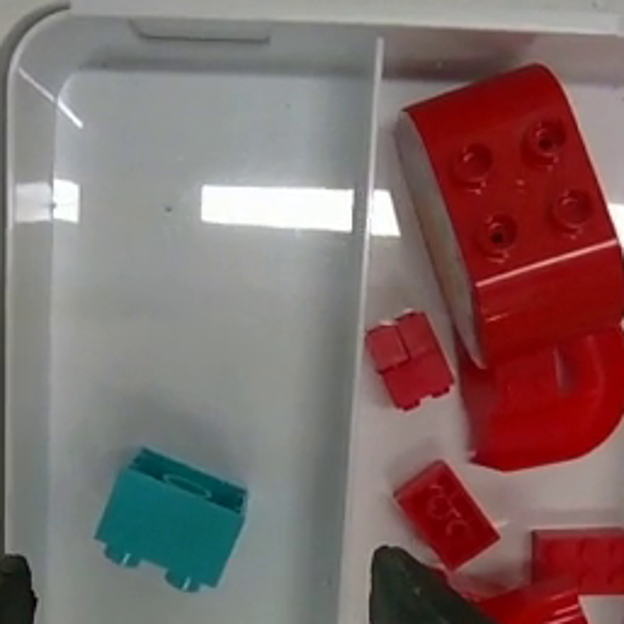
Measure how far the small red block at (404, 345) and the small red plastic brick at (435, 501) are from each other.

approximately 4.3 cm

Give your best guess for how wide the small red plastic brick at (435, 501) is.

approximately 1.6 cm

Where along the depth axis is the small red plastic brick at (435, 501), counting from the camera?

approximately 24.9 cm

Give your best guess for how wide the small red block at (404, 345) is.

approximately 1.5 cm

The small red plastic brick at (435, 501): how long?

approximately 2.6 cm

